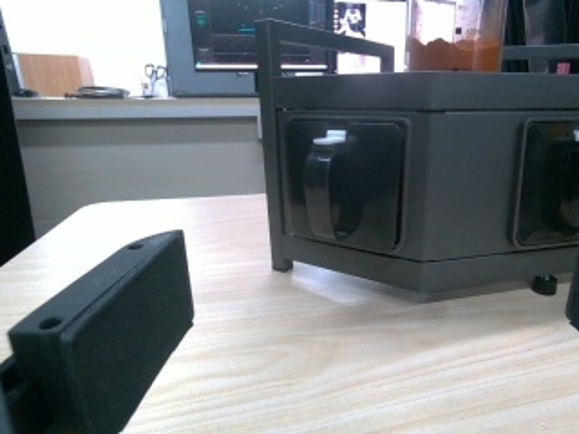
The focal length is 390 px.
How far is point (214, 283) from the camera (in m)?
0.286
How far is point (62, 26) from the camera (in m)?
3.248
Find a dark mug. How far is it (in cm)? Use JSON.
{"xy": [333, 185], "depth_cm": 22.0}
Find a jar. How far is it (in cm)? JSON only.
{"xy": [455, 42], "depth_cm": 23.8}
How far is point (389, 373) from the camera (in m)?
0.191
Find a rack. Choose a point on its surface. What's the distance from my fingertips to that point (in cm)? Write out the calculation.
Where the fingertips would meet: at (376, 240), depth ≈ 11.2 cm
Rack: at (462, 181), depth ≈ 22.5 cm
Ahead = object depth - fingertip depth = 22.5 - 11.2 = 11.3 cm
Right of the fingertips ≈ 6.0 cm
Down from the fingertips ≈ -2.7 cm
Total distance = √(ahead² + right² + down²) = √(11.3² + 6.0² + (-2.7)²) = 13.1 cm
